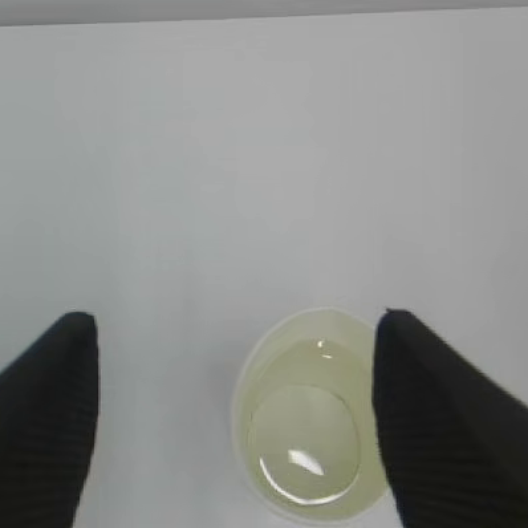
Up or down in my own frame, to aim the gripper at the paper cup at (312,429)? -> Down.
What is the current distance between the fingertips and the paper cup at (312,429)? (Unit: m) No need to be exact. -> About 0.22 m.
